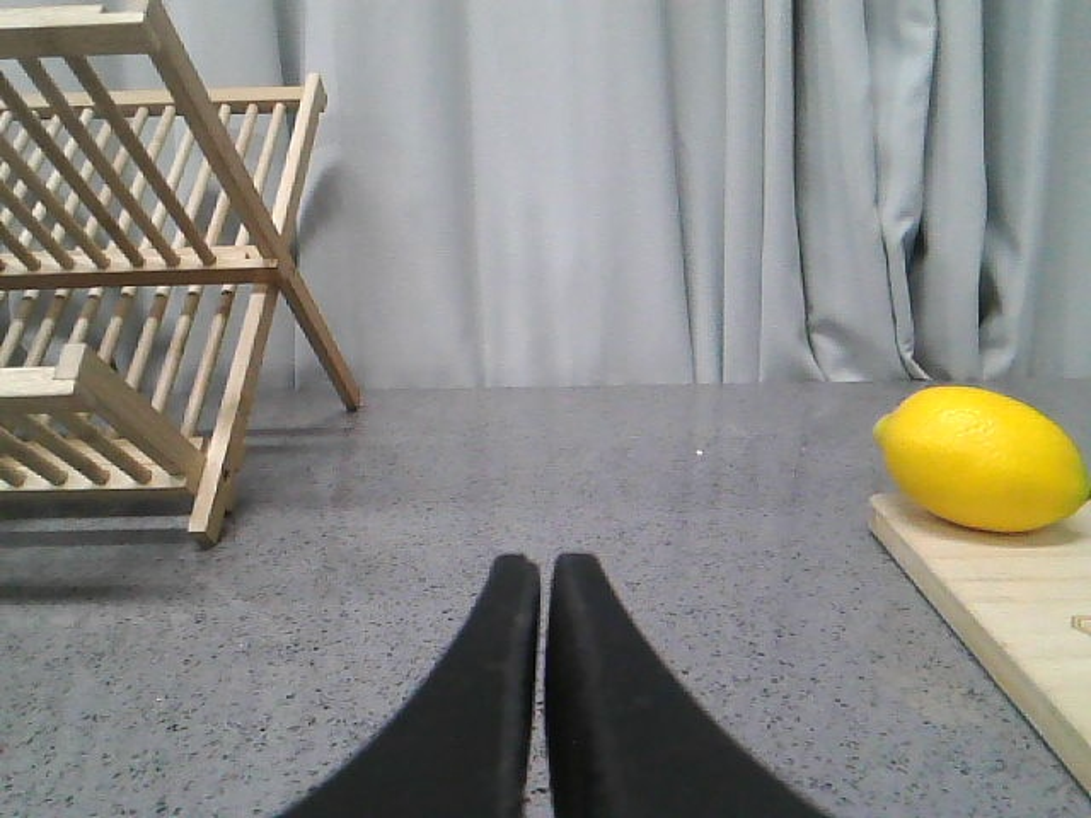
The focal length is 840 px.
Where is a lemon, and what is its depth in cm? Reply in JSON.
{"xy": [984, 457], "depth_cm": 36.9}
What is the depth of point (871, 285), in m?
0.735
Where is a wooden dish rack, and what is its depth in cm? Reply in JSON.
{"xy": [138, 275], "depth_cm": 53.1}
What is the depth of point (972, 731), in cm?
28.5
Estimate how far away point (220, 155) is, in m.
0.451
